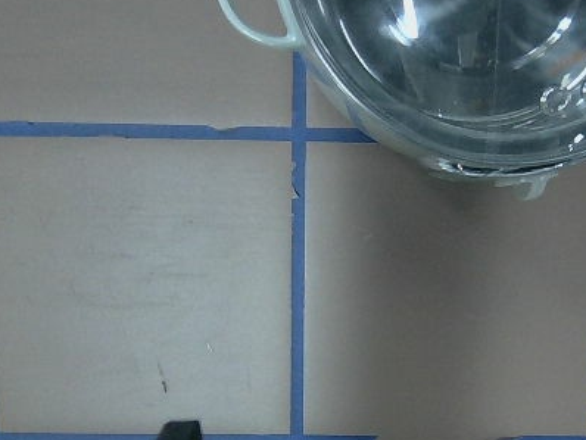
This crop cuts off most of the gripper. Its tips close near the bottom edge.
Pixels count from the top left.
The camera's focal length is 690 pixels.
Would the hand remain short of the lid seen at (x=495, y=72) following a 200mm forward move along its axis?
[A] Yes
[B] No
Answer:
[A]
Is the lid seen at (x=495, y=72) higher or lower than the gripper's aim point in the wrist camera, and by what distance?
[A] down 103mm
[B] up 103mm
Answer:
[B]
Relative to the gripper, is the lid seen at (x=495, y=72) on the left?
[A] Yes
[B] No
Answer:
[B]
